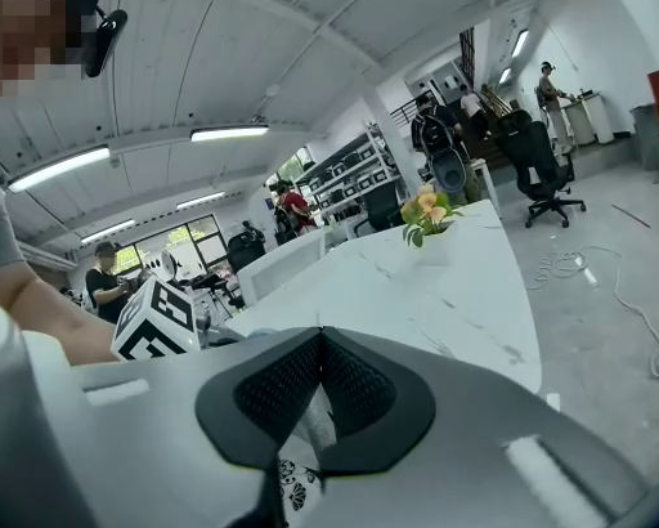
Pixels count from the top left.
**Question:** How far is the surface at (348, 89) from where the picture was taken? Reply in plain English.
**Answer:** The range from the camera to the surface at (348, 89) is 2.60 m.

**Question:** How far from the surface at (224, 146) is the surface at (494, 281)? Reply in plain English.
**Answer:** The real-world distance between the surface at (494, 281) and the surface at (224, 146) is approximately 4.04 m.

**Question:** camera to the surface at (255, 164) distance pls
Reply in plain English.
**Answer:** Measured from the camera, the surface at (255, 164) is 4.34 m away.

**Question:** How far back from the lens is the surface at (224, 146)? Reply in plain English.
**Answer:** From where the picture was taken, the surface at (224, 146) is about 2.88 m away.

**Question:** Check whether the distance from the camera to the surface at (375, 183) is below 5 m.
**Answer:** Yes

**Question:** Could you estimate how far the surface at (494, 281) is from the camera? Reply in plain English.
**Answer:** By my estimate, the surface at (494, 281) is 0.23 m from the camera.

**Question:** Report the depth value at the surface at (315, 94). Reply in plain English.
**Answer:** The surface at (315, 94) is at a depth of 2.53 m.

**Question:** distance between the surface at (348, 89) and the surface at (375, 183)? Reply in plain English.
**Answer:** A string stretched from the surface at (348, 89) to the surface at (375, 183) would measure 1.83 m.

